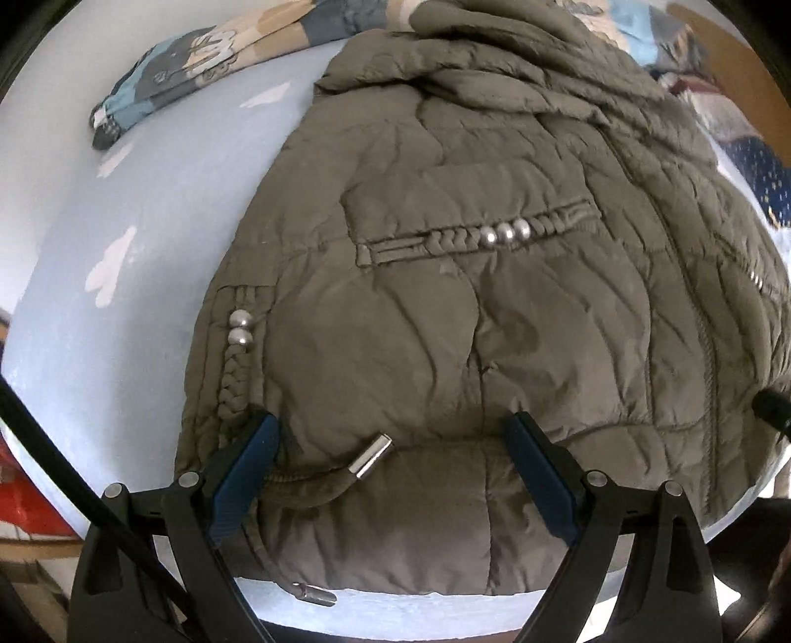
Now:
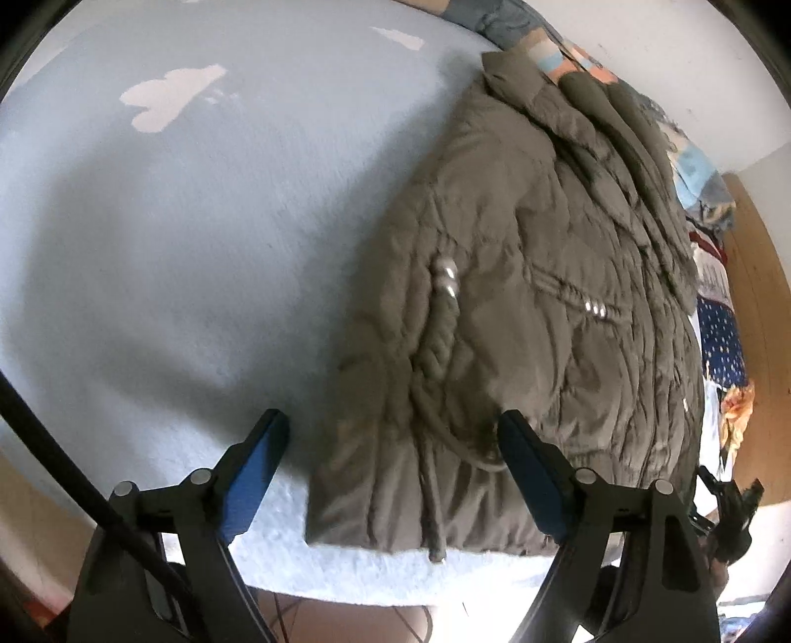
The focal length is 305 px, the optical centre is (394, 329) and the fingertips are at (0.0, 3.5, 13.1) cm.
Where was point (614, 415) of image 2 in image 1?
[601, 364]
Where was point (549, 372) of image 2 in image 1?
[412, 362]
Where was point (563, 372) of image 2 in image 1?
[469, 345]
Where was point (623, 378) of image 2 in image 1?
[597, 304]
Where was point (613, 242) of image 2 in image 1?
[529, 137]
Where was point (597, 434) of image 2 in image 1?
[568, 408]
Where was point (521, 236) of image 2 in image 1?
[349, 220]
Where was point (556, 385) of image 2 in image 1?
[439, 371]
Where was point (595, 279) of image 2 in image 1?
[495, 197]
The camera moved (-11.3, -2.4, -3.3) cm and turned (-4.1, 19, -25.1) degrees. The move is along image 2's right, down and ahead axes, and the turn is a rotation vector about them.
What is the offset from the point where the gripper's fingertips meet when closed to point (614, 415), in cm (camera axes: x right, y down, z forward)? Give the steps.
Same point in image 1: (601, 364)
Lens distortion: too large to triangulate
Depth ≈ 15.8 cm
Right of the camera ≈ 14.7 cm
Down from the camera ≈ 5.7 cm
Offset = (right, down, depth) - fingertips = (14.7, 5.7, 15.8) - (0.0, 3.5, 13.1) = (14.7, 2.2, 2.7) cm
Is that point where the fingertips would close? no
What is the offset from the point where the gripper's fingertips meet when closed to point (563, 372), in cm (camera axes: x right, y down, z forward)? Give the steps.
Same point in image 1: (469, 345)
Lens distortion: too large to triangulate
Depth ≈ 15.4 cm
Right of the camera ≈ 9.7 cm
Down from the camera ≈ 2.4 cm
Offset = (right, down, depth) - fingertips = (9.7, 2.4, 15.4) - (0.0, 3.5, 13.1) = (9.7, -1.1, 2.3) cm
Is that point where the fingertips would close? no
